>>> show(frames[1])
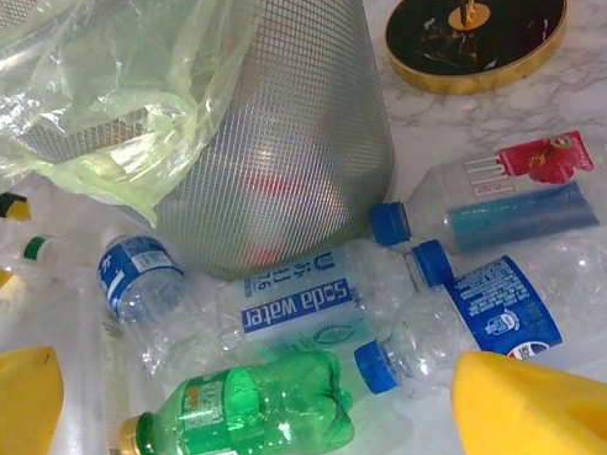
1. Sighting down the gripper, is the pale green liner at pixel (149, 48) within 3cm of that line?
no
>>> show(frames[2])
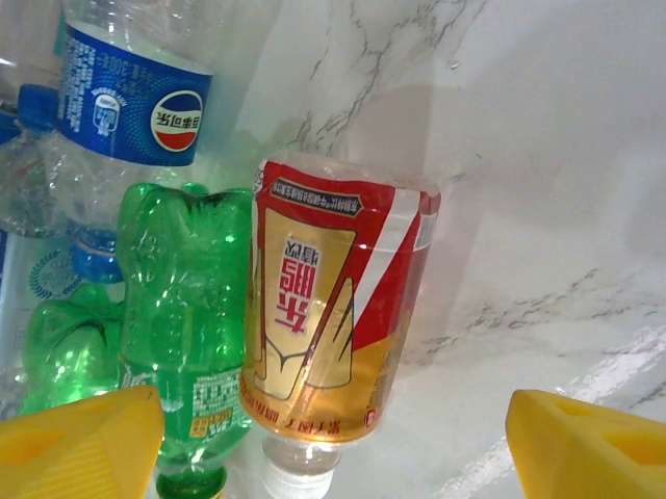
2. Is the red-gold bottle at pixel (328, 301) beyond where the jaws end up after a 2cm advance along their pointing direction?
yes
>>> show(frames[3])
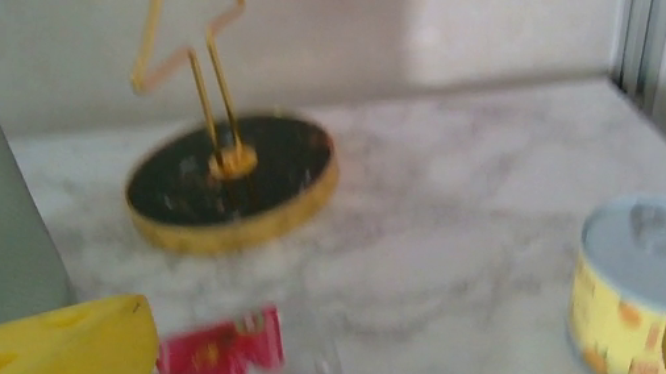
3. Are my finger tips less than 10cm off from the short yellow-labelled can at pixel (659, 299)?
no
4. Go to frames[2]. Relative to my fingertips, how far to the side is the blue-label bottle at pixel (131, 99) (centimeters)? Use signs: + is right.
-7.8
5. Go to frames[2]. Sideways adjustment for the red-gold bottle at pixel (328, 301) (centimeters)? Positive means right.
-0.2
